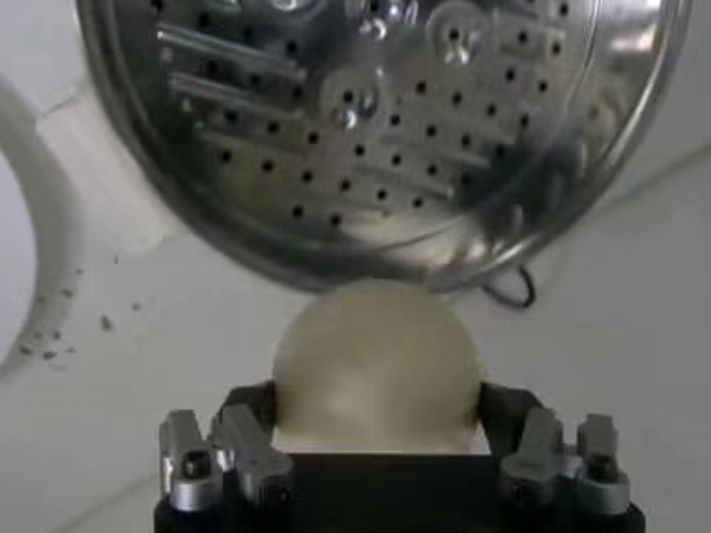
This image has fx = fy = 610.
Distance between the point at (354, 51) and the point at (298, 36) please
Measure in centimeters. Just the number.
3.3
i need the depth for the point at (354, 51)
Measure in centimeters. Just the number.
34.2
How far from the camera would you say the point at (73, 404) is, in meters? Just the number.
0.542
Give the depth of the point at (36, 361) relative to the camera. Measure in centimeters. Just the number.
52.1
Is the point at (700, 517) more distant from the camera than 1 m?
no
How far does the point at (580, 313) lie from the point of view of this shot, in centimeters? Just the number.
63.2
